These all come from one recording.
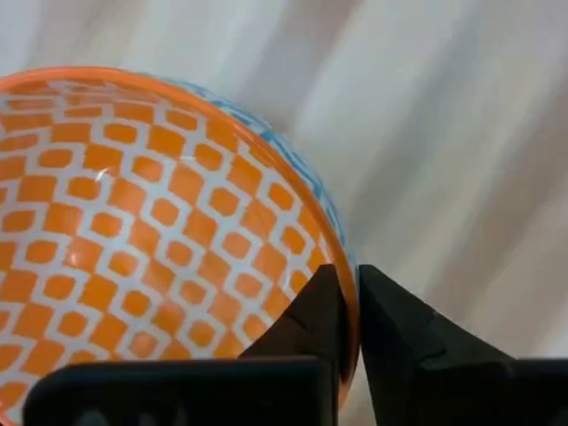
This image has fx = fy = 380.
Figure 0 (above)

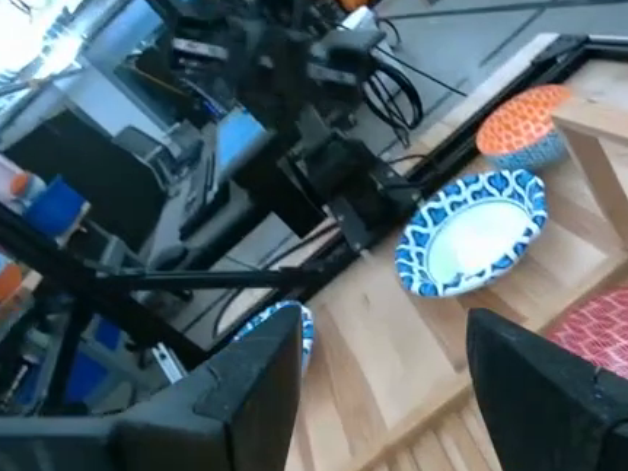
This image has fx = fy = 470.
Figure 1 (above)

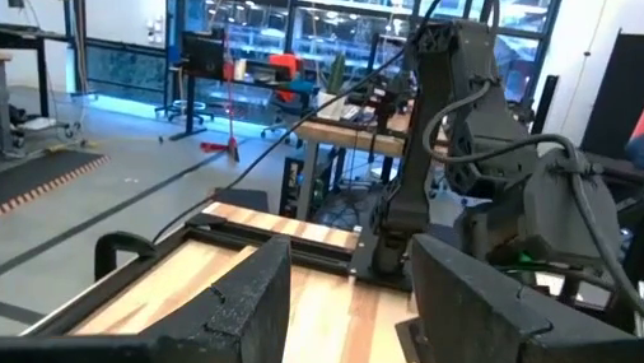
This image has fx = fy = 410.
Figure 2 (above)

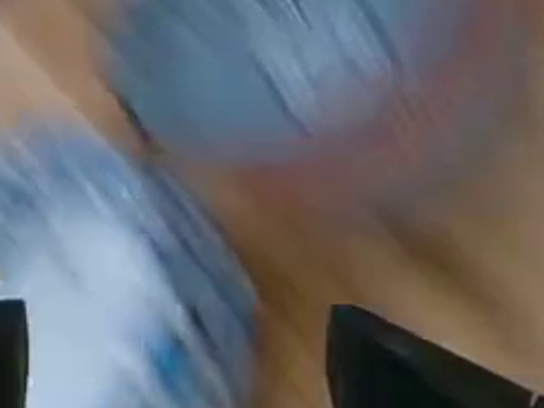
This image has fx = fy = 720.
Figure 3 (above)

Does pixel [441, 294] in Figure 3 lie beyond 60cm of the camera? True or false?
false
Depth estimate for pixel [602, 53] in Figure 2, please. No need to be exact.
435cm
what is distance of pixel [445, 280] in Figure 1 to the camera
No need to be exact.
54cm
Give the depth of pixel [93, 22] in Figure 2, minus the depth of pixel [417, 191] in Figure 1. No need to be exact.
427cm
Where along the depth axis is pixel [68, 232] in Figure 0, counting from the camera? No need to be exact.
15cm
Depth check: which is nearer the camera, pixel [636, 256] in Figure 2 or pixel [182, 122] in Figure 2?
pixel [636, 256] in Figure 2
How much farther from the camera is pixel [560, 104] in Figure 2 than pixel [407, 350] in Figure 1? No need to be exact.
416cm
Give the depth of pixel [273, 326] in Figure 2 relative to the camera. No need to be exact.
8cm
